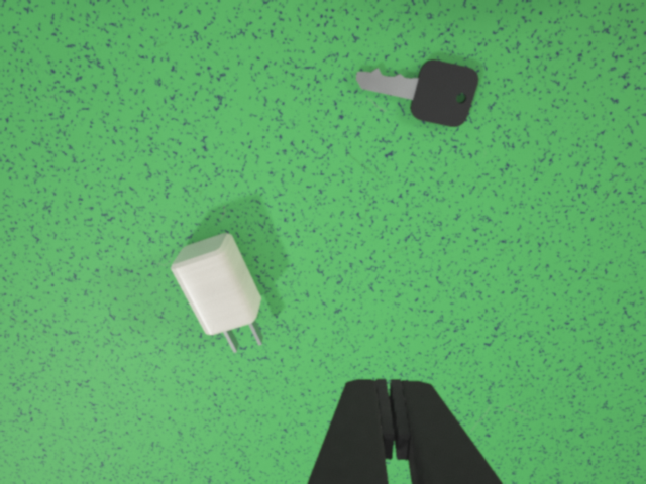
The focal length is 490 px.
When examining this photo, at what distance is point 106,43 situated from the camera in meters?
0.188

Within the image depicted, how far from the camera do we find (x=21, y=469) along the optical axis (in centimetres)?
28.1

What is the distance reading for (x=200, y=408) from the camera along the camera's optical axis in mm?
261

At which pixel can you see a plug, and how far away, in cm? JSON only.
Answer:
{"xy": [218, 286], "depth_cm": 20.6}

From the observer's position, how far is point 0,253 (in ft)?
0.739

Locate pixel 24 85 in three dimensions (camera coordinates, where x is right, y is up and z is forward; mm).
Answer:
(-119, 63, 195)

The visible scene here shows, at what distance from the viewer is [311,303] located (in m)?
0.234

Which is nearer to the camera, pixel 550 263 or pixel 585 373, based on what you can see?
pixel 550 263

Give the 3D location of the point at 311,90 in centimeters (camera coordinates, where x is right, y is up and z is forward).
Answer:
(-0.5, 6.1, 19.5)

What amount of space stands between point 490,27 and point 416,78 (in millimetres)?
32

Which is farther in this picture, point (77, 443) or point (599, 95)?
point (77, 443)

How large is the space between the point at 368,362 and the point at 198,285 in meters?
0.097

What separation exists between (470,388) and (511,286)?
62 mm

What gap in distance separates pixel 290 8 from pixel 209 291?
11.7 centimetres

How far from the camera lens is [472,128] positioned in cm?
20.0

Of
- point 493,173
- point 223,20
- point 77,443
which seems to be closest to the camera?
point 223,20

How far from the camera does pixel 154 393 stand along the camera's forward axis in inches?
10.13

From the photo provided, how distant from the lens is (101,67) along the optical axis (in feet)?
0.630

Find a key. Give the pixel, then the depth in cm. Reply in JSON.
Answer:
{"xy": [429, 91], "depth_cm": 19.1}
